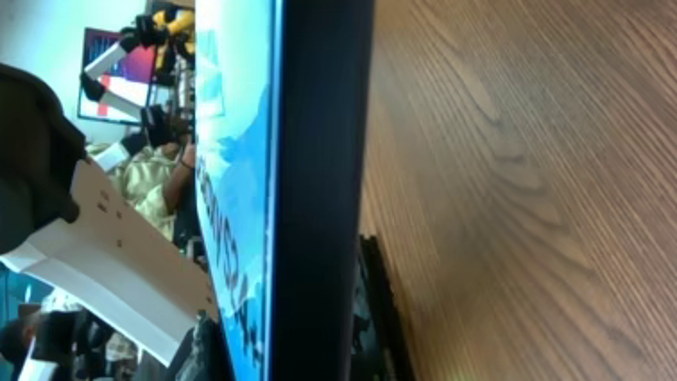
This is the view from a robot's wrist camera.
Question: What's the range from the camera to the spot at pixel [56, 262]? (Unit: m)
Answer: 0.310 metres.

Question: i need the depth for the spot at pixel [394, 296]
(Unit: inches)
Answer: 21.5 inches.

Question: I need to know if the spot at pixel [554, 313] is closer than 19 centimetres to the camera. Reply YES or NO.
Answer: NO.

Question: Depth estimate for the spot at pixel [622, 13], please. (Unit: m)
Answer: 0.345 metres.

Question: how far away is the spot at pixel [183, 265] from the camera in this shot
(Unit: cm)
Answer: 37.8 centimetres.

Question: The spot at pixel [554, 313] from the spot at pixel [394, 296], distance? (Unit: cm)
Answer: 19.7 centimetres.

